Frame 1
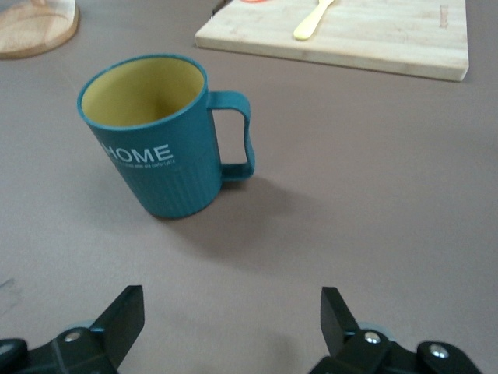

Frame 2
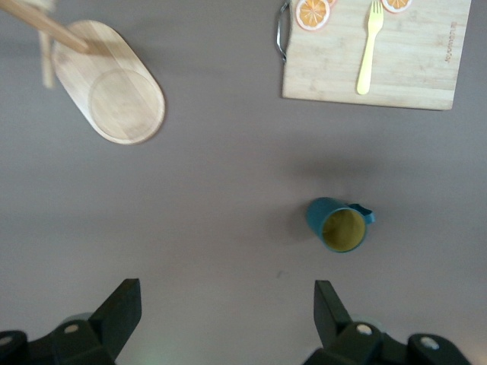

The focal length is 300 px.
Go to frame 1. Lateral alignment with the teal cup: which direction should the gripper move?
left
